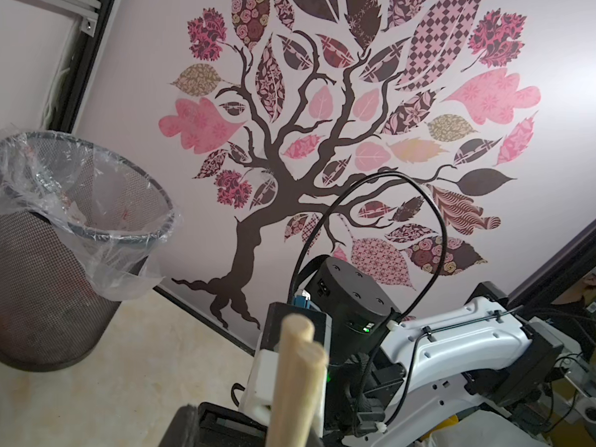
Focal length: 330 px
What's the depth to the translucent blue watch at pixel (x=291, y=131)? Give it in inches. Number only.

translucent blue watch not visible

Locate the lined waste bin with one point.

(x=44, y=305)

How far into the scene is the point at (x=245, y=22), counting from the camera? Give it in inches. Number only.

25.3

